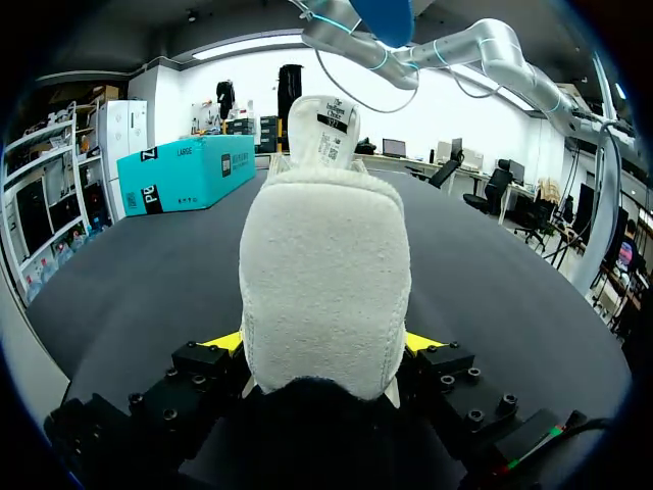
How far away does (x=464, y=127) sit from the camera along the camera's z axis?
262.2 centimetres

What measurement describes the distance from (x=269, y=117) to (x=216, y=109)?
45.68 inches

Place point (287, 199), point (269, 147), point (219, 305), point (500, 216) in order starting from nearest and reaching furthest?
point (287, 199)
point (219, 305)
point (269, 147)
point (500, 216)

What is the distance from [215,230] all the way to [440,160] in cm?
331.7

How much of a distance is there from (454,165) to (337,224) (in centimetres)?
256.1

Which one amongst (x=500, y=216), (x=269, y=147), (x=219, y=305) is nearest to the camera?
(x=219, y=305)

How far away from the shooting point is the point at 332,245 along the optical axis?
2.37 inches

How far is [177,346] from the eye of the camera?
0.124m

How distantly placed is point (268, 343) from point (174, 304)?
6.28 inches

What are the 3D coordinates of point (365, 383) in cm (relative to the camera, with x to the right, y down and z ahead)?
(1.4, 4.5, 6.2)

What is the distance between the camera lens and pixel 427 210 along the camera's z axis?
43.7 cm

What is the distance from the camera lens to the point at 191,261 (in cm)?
22.7

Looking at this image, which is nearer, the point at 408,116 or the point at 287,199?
the point at 287,199

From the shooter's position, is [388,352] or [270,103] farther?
[270,103]

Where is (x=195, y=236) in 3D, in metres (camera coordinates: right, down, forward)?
(-0.199, -0.021, 0.289)

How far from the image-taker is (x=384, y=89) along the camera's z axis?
96.46 inches

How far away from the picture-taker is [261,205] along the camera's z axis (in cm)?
6.3

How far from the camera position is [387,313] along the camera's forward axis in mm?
62

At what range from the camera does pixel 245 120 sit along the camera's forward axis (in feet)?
7.675

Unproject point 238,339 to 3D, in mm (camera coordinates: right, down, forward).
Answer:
(-41, 42, 91)

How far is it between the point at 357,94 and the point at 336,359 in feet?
11.068

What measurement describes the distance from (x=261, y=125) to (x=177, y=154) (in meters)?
2.577
